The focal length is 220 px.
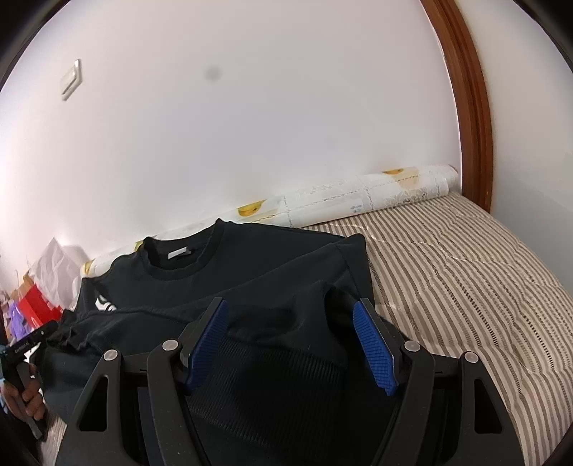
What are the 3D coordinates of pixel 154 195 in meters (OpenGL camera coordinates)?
(-0.270, 0.097, -0.374)

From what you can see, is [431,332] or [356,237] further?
[356,237]

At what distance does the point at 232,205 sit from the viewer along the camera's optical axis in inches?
15.26

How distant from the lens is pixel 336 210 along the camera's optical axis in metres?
0.319

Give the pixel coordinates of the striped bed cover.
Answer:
(465, 272)

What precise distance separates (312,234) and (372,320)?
0.200 meters

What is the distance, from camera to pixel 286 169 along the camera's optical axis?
35.6 centimetres

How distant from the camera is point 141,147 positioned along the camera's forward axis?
32.0 centimetres

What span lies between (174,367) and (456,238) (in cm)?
29.7

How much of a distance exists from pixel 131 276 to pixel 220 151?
0.891ft

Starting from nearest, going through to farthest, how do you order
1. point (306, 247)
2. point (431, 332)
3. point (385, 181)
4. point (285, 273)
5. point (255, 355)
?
point (255, 355) < point (431, 332) < point (285, 273) < point (306, 247) < point (385, 181)

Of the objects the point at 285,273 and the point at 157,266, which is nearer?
the point at 285,273

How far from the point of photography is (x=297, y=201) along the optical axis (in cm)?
33.9

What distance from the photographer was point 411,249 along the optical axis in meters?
0.230

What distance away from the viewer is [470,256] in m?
0.188

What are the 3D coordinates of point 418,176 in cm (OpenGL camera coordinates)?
(20.6, 10.9, -30.0)

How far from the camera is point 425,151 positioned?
1.074 feet

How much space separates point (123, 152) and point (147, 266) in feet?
0.786
